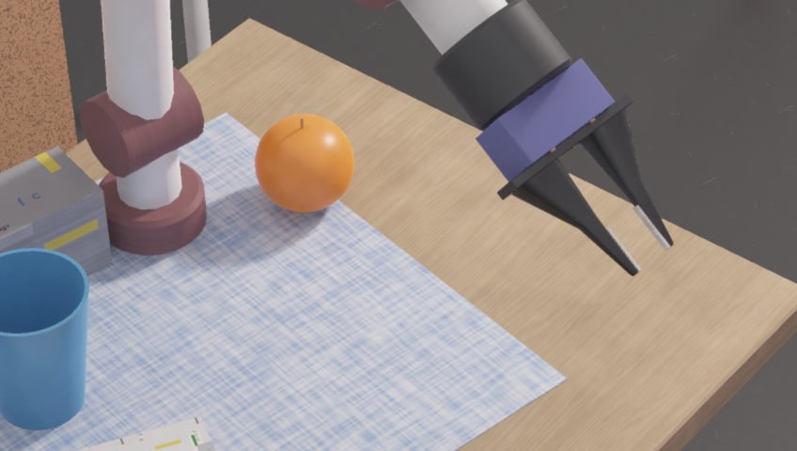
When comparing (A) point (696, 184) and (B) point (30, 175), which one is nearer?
(B) point (30, 175)

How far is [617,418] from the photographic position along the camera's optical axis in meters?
1.881

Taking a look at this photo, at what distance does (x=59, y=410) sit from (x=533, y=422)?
0.335m

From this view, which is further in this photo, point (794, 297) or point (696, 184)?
point (696, 184)

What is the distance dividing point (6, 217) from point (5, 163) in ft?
1.769

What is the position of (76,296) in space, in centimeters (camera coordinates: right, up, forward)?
(-22.7, -5.0, 186.9)

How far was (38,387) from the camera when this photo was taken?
184.7 centimetres

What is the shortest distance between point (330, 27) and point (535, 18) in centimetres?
176.3

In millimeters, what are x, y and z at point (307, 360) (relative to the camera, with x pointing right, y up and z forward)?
(-66, -98, 1930)

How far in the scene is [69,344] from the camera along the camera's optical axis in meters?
1.831

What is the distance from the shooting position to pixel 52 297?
74.30 inches

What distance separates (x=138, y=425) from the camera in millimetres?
1885

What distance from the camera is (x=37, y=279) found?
6.171 feet

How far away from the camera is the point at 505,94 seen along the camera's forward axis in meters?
1.500

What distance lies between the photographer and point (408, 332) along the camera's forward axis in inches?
76.76

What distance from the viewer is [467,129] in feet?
6.971

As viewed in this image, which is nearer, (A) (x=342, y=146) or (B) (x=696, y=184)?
(A) (x=342, y=146)

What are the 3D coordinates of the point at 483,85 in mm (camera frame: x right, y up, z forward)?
(48, 80, 1503)

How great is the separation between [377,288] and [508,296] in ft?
0.324

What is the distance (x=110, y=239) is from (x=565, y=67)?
1.977 feet

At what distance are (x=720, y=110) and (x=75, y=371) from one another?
4.695 feet
